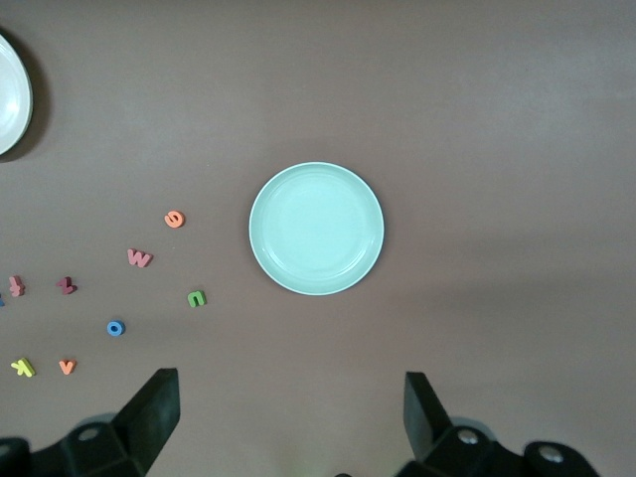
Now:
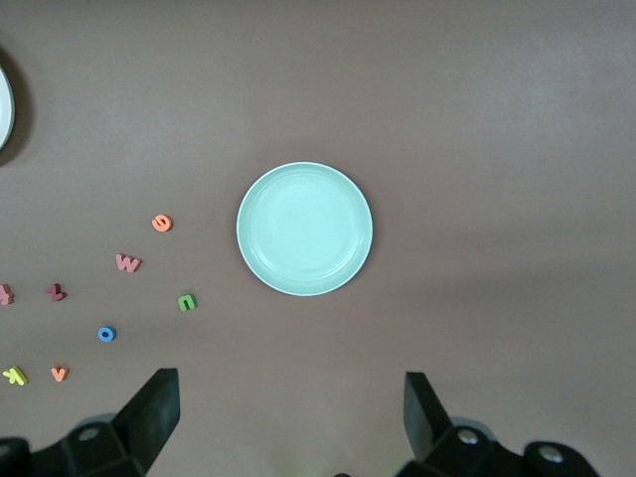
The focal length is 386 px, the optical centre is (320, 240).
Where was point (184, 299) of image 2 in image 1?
[194, 295]
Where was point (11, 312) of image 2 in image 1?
[21, 304]
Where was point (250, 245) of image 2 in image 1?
[262, 244]
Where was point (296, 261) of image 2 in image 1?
[307, 261]
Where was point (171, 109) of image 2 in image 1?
[187, 107]
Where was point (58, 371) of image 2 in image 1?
[66, 364]
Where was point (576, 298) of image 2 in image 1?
[584, 304]
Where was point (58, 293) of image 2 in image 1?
[68, 286]
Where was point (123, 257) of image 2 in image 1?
[135, 252]
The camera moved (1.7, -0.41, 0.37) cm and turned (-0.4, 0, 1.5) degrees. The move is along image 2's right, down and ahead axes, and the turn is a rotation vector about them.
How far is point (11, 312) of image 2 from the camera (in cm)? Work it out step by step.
Match in image 1: (21, 304)
Lens distortion: small
With the camera's turn undone = (21, 304) rotated by (0.4, 0, -1.5) degrees = (23, 309)
Shift in x = 23 - 11 = 12 px
Pixels from centre = 23 - 320 = -297 px
Depth = (focal length * move right - pixels from centre * move ahead) / shift = (386 * 1.7 - (-297) * 0.37) / 12 = (656.2 - (-109.89)) / 12 = 766.09 / 12 = 63.8 cm
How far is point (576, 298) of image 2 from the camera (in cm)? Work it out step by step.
Match in image 1: (584, 304)
Lens distortion: small
With the camera's turn undone = (584, 304) rotated by (0.4, 0, -1.5) degrees = (585, 294)
Shift in x = 585 - 576 = 9 px, too small to triangulate
Depth by eye ~ 59.7 cm
